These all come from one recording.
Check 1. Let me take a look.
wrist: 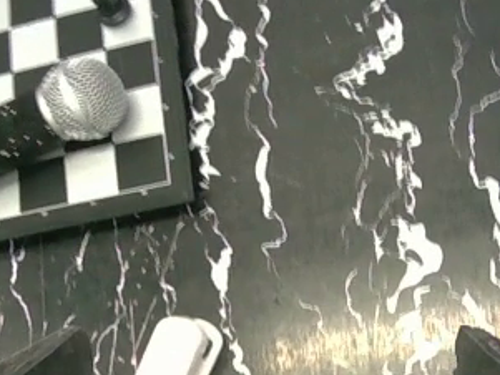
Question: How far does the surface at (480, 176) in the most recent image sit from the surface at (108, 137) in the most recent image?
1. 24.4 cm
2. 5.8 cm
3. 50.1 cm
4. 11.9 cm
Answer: 1.

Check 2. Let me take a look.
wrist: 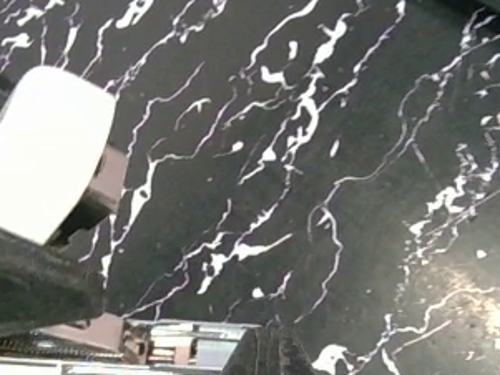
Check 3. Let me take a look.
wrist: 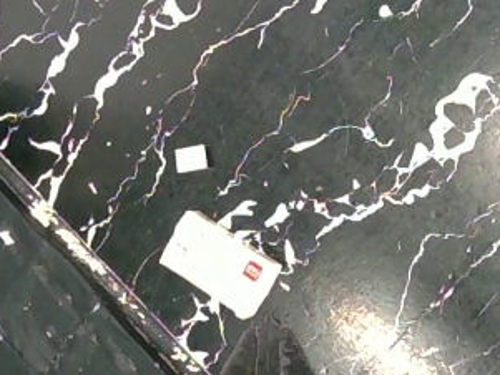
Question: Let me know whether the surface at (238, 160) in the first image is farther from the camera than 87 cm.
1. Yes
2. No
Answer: 2.

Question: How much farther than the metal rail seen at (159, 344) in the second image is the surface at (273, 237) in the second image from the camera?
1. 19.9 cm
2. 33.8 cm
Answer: 1.

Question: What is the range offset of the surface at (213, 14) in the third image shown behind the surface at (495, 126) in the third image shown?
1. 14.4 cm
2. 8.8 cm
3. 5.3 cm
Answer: 3.

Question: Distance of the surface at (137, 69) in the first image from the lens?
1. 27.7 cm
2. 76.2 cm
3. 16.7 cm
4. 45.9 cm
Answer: 4.

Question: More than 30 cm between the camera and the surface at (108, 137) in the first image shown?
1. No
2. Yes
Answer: 2.

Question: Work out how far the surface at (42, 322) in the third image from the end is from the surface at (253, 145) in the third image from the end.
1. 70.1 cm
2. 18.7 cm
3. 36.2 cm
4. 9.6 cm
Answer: 2.

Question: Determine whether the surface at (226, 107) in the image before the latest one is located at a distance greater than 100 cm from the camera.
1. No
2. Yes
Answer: 1.

